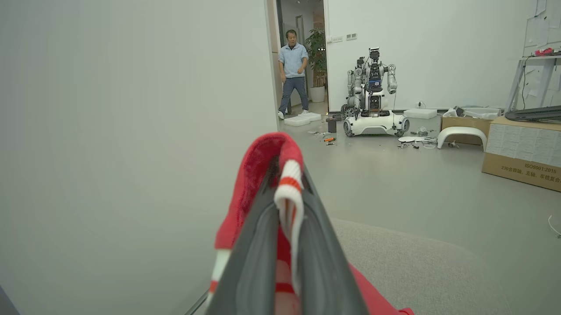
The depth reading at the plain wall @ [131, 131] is 0.41 m.
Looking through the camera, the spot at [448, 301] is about 0.37 m away.
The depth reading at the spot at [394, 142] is 2.28 m.
